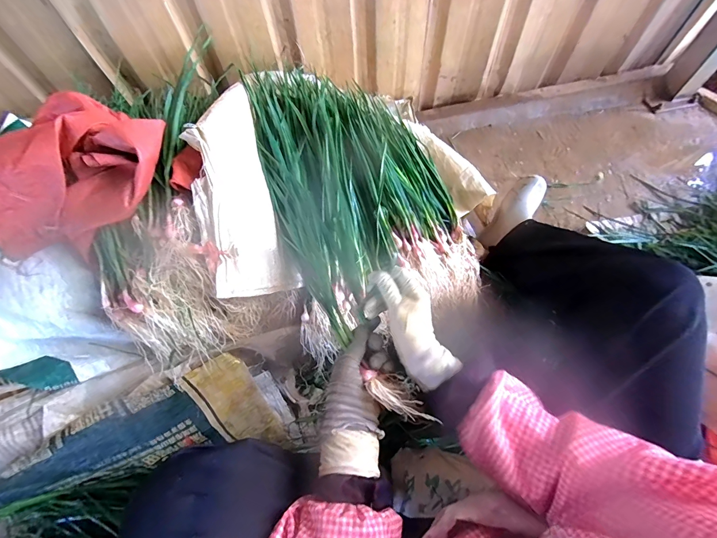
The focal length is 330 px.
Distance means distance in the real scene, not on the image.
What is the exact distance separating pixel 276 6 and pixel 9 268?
30.30 inches

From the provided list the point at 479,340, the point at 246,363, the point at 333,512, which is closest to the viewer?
the point at 333,512

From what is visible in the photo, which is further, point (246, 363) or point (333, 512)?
point (246, 363)

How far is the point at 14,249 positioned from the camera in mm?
478

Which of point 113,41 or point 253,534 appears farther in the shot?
point 113,41

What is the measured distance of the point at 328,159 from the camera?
610 millimetres

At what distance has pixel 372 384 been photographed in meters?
0.39

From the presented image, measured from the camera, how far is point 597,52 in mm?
1070

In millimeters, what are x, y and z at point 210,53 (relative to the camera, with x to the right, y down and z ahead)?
(-376, -548, 839)

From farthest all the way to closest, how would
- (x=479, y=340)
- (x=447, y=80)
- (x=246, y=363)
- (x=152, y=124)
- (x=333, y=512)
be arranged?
1. (x=447, y=80)
2. (x=479, y=340)
3. (x=246, y=363)
4. (x=152, y=124)
5. (x=333, y=512)

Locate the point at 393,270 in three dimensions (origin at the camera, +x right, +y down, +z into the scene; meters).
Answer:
(0.046, 0.002, 0.427)

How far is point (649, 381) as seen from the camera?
41.5cm

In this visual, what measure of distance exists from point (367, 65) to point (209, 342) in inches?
34.71

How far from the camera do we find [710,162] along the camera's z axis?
981 mm

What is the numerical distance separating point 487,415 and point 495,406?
0.038ft

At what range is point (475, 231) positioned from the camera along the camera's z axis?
3.054 ft

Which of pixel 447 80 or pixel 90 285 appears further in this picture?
pixel 447 80

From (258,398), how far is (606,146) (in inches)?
49.03

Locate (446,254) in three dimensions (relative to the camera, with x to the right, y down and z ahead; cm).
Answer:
(16.6, -2.8, 62.4)

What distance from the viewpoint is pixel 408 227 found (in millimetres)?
597

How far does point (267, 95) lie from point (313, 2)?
0.34m

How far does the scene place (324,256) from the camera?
558mm

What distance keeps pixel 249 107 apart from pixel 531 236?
62.7 cm
